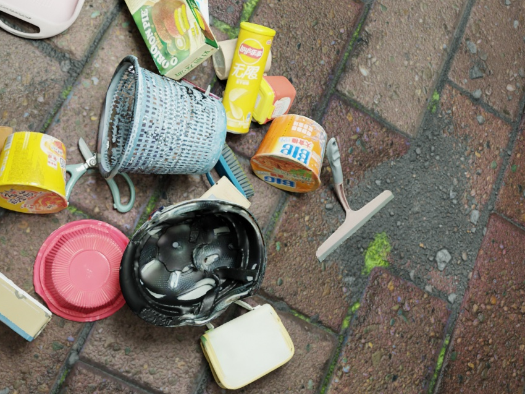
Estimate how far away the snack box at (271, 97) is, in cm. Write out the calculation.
Edge pixels: (263, 75), (263, 123)
True size ≈ 10.2 cm
Size in pixels = 123 - 75 = 48 px
Focal length ≈ 570 px
Depth = focal length * true size / size in pixels = 570 * 10.2 / 48 = 121.1 cm
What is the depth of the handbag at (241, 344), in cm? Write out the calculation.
Edge pixels: (207, 362), (281, 320)
True size ≈ 16.9 cm
Size in pixels = sqrt((281 - 207)^2 + (362 - 320)^2) = 85 px
Depth = focal length * true size / size in pixels = 570 * 16.9 / 85 = 113.3 cm
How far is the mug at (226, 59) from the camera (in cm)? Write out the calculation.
Edge pixels: (212, 62), (271, 52)
True size ≈ 12.7 cm
Size in pixels = sqrt((271 - 212)^2 + (62 - 52)^2) = 60 px
Depth = focal length * true size / size in pixels = 570 * 12.7 / 60 = 120.7 cm
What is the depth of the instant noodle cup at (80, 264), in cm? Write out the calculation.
Edge pixels: (82, 219), (82, 322)
True size ≈ 19.0 cm
Size in pixels = 322 - 219 = 103 px
Depth = focal length * true size / size in pixels = 570 * 19.0 / 103 = 105.1 cm
